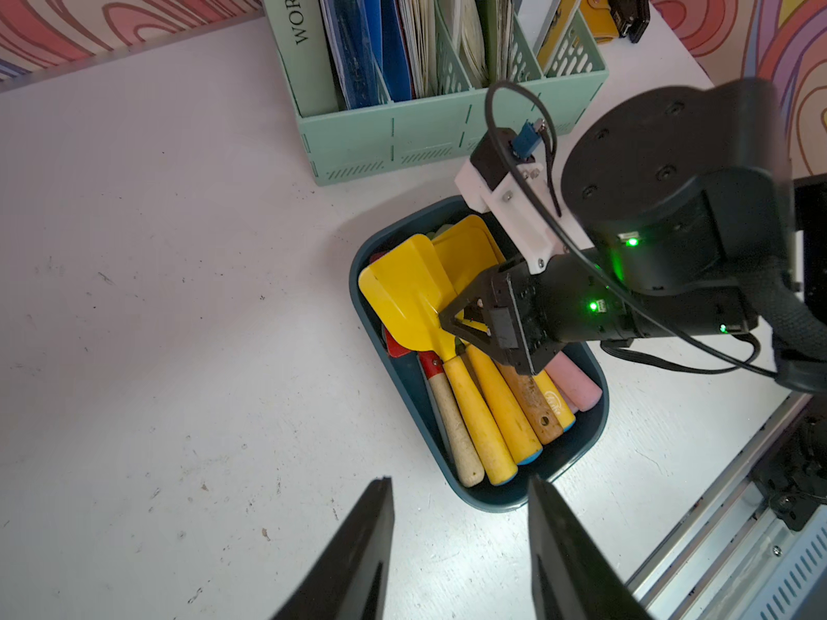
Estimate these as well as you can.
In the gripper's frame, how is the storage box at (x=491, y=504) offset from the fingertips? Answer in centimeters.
right by 2.6; down by 16.3; forward by 11.3
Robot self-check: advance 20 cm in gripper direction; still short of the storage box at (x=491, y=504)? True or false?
False.
